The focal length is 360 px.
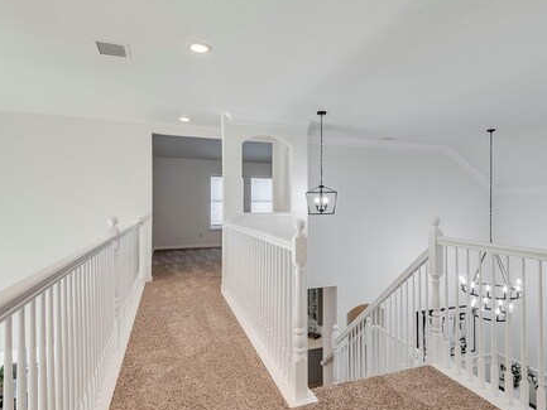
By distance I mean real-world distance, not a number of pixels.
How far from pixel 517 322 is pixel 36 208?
8.31m

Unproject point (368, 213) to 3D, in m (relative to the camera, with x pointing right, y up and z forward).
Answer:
(1.87, -0.18, 6.95)

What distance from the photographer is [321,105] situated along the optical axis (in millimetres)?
4432

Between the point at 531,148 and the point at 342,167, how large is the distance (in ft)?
10.7

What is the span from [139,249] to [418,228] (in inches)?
206

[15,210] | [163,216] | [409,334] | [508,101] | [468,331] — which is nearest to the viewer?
[468,331]

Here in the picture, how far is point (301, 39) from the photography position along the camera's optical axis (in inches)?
106

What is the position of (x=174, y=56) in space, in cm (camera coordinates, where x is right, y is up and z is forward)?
(-78, 121, 310)

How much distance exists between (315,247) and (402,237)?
193 cm

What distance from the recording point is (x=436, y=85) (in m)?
3.57

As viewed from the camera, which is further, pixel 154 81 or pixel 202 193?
pixel 202 193

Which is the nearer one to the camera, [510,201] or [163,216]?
[510,201]

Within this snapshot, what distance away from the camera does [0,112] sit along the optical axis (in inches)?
203

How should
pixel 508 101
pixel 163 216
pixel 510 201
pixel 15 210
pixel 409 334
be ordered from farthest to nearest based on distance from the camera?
pixel 163 216 > pixel 510 201 > pixel 15 210 > pixel 508 101 > pixel 409 334

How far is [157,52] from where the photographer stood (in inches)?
120

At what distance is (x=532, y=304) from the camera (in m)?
6.31

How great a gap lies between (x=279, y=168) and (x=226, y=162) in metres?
1.17

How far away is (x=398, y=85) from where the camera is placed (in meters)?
3.61

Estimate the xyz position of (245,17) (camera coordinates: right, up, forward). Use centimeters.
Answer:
(-17, 122, 242)

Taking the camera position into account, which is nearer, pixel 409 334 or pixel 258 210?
pixel 409 334

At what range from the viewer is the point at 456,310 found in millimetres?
2554

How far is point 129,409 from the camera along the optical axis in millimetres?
2179

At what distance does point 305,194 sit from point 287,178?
14.4 inches
